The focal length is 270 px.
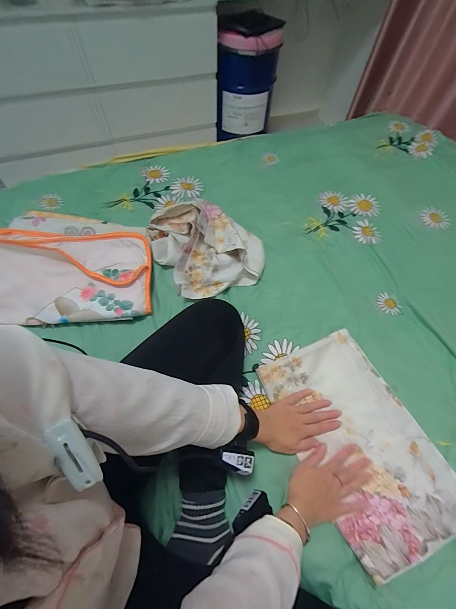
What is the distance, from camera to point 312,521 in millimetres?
430

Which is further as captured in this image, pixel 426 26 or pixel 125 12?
pixel 426 26

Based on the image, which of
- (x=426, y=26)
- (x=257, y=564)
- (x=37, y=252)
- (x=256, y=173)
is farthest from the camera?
(x=426, y=26)

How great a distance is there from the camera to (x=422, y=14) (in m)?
1.30

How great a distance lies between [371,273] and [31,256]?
2.736 feet

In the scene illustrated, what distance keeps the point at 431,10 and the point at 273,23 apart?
76.3cm

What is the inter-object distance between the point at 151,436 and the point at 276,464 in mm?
286

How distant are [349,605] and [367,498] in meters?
0.14

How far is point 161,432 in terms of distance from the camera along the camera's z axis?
1.024 ft

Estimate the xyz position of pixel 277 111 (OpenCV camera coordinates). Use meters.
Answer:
(0.376, -1.461, 2.016)

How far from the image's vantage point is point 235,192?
0.82 m

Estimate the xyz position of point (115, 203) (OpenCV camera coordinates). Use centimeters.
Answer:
(-31.6, -28.5, 74.7)

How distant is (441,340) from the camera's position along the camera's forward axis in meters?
0.60

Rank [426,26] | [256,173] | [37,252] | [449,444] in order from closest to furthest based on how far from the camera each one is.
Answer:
[449,444] → [37,252] → [256,173] → [426,26]

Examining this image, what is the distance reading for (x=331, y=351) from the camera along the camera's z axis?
1.882ft

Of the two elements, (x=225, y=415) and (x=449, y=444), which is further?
(x=449, y=444)

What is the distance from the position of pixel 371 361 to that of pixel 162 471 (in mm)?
479

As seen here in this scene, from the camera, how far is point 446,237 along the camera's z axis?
762 mm

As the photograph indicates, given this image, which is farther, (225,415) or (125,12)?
(125,12)

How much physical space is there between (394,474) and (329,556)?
7.03 inches

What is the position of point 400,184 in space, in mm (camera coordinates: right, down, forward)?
(570, -396, 880)

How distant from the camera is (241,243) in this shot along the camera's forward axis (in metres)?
0.66

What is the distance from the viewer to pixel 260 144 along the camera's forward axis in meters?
0.94
